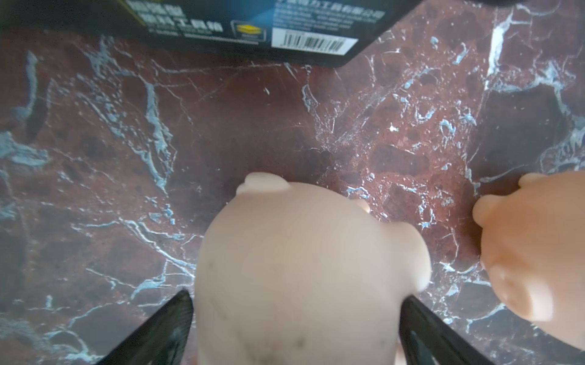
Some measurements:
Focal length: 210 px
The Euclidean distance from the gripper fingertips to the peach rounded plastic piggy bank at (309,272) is 3 centimeters.
